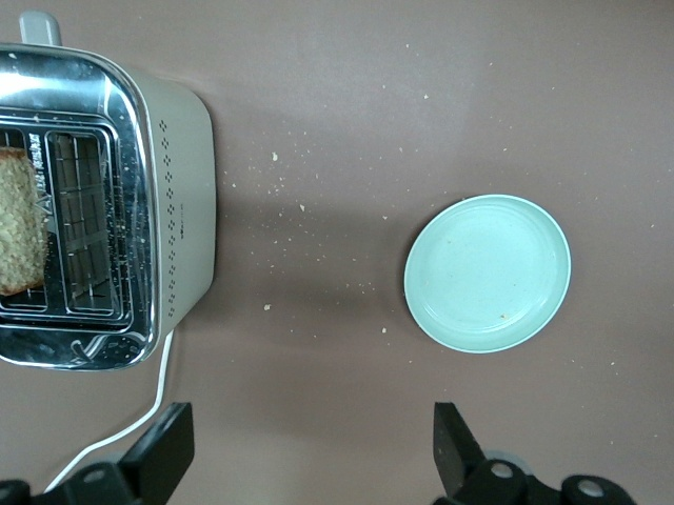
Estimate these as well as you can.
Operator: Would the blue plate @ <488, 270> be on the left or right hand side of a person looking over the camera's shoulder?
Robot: right
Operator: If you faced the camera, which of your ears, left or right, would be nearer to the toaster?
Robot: right
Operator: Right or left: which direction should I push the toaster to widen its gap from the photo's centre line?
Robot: left
